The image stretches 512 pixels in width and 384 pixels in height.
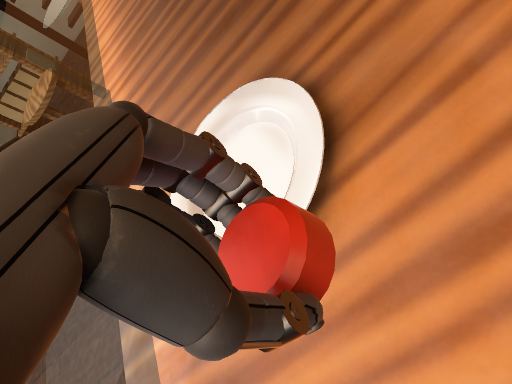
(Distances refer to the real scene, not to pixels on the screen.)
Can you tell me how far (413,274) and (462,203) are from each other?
5.8 cm

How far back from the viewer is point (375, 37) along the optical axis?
377 millimetres

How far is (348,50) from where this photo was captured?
0.40 m

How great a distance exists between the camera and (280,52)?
46.9cm

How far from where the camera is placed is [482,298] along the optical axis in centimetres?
24.7

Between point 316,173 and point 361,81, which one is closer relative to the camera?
point 316,173

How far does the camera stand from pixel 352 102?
37.0cm

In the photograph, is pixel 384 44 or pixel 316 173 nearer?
pixel 316 173

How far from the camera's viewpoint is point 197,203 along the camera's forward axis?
0.555ft

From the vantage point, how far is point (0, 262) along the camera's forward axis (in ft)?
0.20

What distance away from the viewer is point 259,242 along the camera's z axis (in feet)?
0.48

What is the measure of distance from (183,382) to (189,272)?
361mm

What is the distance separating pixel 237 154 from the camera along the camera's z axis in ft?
1.48

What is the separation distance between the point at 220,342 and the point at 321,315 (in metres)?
0.05

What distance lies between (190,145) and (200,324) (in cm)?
6.7

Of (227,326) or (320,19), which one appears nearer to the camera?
(227,326)

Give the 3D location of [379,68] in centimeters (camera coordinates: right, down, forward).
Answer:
(11.0, -11.0, 36.1)

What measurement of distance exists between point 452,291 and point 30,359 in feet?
0.84

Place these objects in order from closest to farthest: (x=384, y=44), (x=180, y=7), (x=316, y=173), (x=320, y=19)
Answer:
(x=316, y=173) → (x=384, y=44) → (x=320, y=19) → (x=180, y=7)

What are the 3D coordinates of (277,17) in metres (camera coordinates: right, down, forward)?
(0.026, -0.215, 0.498)

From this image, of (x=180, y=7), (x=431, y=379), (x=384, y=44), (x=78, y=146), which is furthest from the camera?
(x=180, y=7)

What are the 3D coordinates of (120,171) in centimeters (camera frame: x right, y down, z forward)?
(-3.1, -0.5, 9.4)

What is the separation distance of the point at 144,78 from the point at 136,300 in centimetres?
69.6
